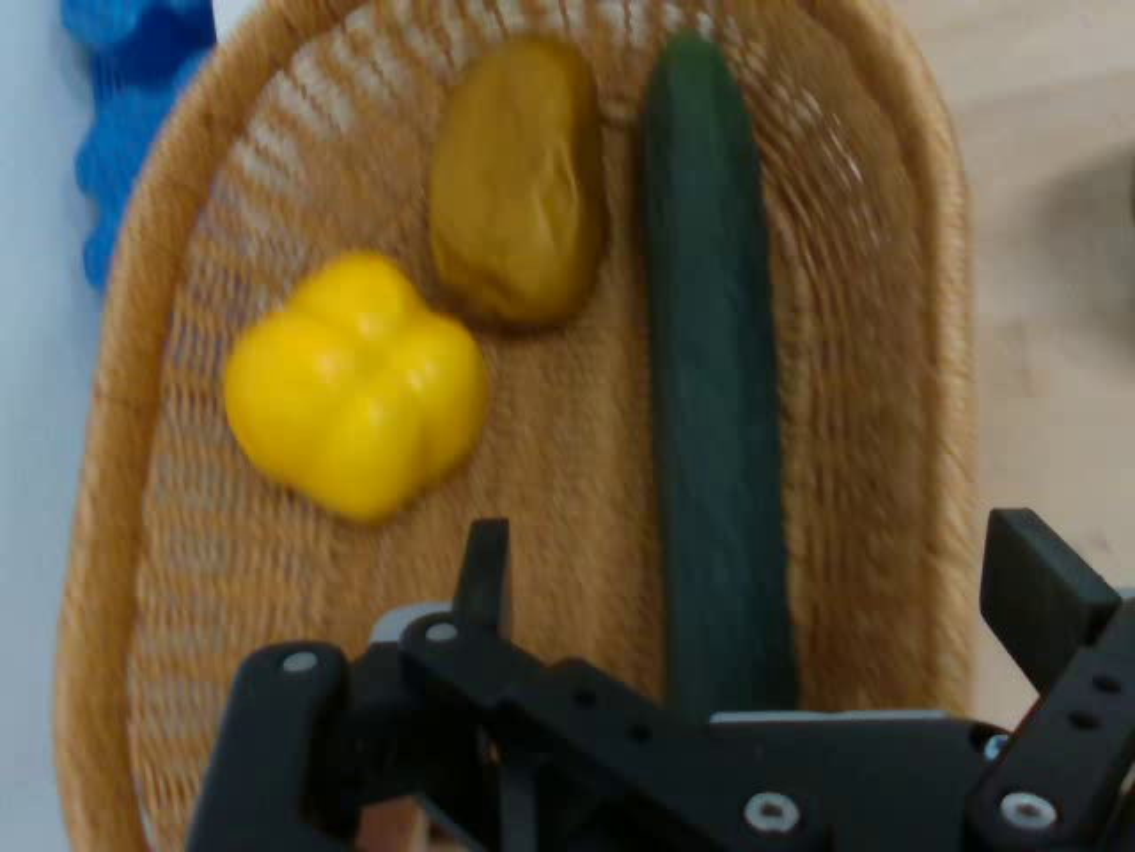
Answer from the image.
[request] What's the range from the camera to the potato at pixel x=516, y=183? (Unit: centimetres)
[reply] 33.7
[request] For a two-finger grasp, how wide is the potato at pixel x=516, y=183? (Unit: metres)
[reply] 0.057
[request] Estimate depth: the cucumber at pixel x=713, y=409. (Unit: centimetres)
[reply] 30.4
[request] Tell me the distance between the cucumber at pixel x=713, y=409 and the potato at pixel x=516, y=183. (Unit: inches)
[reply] 3.8
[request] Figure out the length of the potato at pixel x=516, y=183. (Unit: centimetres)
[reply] 9.6
